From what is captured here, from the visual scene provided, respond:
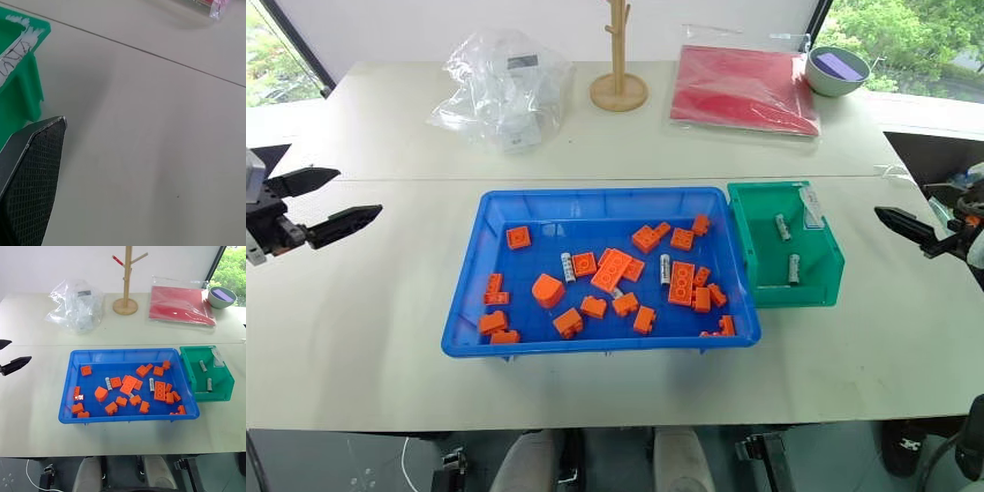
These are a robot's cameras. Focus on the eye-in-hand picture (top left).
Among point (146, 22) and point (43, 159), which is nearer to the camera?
point (43, 159)

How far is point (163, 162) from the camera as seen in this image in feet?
0.679

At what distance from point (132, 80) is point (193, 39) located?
97mm

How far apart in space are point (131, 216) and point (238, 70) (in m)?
0.188

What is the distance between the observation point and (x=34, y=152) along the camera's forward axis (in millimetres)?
72

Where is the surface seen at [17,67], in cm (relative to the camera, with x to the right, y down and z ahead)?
(-5.6, -3.0, 14.6)

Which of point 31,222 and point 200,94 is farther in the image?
point 200,94

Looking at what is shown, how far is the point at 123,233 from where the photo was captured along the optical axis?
17.6 centimetres

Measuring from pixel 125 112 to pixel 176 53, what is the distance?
0.096 m

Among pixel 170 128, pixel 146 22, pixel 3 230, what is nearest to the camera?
pixel 3 230

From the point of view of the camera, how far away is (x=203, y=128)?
23.0cm

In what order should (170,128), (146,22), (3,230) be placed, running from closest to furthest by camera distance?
(3,230)
(170,128)
(146,22)

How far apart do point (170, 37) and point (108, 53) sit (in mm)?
73

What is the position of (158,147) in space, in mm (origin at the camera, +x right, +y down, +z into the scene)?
(27, 19, 213)

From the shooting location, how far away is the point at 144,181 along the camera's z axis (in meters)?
0.197

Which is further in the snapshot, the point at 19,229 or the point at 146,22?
the point at 146,22

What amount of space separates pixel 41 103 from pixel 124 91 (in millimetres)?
70

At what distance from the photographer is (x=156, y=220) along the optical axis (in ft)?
0.604

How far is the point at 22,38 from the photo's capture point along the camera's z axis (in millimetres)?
153

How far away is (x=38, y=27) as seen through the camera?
0.159 metres

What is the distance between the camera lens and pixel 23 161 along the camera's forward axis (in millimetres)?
66

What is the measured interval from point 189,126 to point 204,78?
64mm

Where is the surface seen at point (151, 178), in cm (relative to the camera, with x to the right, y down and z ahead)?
(2.0, 4.0, 19.9)
